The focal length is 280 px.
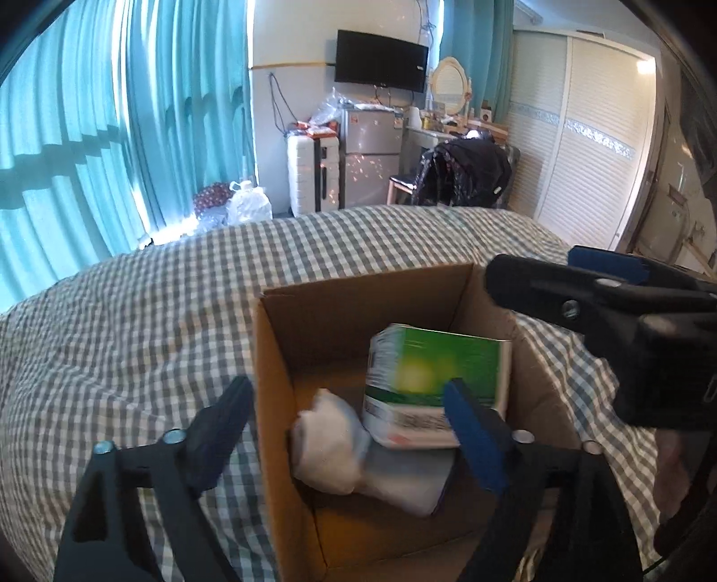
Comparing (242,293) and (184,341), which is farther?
(242,293)

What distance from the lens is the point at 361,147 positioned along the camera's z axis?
154.7 centimetres

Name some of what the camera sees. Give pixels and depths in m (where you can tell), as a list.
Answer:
- flat white packet [403,478]: 0.170 m
- open cardboard box [278,384]
- wardrobe [583,147]

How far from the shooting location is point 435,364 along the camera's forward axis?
0.539ft

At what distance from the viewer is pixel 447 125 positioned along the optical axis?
1673 mm

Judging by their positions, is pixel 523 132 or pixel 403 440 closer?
pixel 403 440

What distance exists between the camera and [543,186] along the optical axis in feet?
5.965

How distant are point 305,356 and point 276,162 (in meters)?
1.918

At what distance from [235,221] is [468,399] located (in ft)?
4.859

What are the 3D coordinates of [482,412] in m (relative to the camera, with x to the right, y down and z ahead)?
(0.048, 0.038, 0.085)

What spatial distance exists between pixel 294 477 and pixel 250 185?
4.977 feet

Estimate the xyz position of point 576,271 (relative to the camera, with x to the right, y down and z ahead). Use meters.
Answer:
(0.071, -0.011, 0.063)

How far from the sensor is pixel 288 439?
0.179 m

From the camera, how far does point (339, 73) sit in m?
1.377

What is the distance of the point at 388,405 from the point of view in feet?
0.520

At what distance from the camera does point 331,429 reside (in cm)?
16.6

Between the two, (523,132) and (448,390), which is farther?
(523,132)

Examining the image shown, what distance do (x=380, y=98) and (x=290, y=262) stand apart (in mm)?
1990
